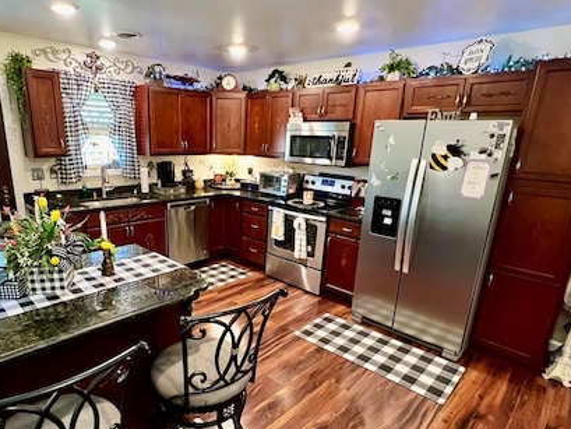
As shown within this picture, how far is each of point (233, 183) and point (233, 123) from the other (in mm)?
850

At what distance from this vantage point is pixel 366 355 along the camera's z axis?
112 inches

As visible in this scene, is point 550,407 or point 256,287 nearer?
point 550,407

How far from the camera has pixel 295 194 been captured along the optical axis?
4.48 m

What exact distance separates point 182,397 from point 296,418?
3.37 feet

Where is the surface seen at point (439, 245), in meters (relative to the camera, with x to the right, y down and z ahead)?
(1.17, 0.26, 2.93)

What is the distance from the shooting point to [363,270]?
3342mm

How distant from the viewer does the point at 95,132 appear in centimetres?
375

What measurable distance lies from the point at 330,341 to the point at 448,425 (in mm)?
1033

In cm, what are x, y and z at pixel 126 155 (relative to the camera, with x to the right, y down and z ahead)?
(-194, -69, 406)

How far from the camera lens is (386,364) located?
9.10 feet

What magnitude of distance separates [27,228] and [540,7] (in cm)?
332

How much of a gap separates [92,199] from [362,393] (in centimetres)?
327

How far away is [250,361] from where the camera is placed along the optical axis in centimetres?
153

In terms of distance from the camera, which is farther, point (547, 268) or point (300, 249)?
point (300, 249)

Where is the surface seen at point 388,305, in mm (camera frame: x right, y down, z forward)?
(889, 831, 3228)

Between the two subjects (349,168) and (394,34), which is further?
(349,168)

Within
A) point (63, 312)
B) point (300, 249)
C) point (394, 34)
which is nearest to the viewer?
point (63, 312)

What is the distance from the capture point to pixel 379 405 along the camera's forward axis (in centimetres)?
231

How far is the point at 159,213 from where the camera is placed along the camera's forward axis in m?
3.90

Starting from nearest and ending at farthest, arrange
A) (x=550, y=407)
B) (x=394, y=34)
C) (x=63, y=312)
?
(x=63, y=312) → (x=550, y=407) → (x=394, y=34)

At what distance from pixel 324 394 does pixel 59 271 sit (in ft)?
6.04

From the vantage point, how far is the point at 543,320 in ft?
9.24
